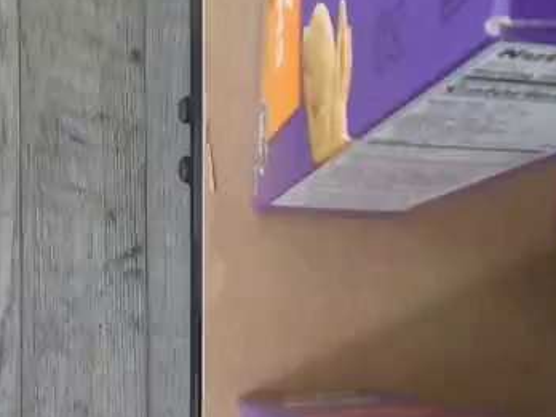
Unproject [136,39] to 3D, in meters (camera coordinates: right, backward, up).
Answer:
(-0.055, -0.381, 0.065)

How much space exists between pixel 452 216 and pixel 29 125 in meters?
0.164

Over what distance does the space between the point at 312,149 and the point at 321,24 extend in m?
0.027

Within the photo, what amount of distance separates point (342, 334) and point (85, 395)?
4.38 inches

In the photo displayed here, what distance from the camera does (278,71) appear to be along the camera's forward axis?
260mm

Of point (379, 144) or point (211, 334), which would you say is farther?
point (211, 334)

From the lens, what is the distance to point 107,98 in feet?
1.237

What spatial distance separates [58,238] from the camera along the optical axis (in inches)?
14.47

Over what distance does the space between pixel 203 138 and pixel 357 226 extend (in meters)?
0.058

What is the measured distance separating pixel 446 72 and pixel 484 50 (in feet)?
0.038

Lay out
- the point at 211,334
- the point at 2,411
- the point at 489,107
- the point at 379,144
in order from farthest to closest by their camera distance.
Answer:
the point at 2,411 > the point at 211,334 > the point at 379,144 > the point at 489,107

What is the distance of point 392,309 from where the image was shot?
31.5 centimetres

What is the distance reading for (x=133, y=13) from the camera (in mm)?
382

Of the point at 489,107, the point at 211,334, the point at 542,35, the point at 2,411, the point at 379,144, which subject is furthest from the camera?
the point at 2,411

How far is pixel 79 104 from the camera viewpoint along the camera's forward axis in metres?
0.375

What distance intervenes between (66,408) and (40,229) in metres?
0.069

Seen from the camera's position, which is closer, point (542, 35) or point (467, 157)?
point (542, 35)

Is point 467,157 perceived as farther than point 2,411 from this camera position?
No

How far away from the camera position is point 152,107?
1.246 ft

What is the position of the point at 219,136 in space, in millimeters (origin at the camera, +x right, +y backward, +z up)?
(-19, -315, 23)

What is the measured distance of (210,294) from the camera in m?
0.309

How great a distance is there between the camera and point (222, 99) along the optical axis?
0.317 meters

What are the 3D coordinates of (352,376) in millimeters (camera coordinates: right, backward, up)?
(24, -311, -55)
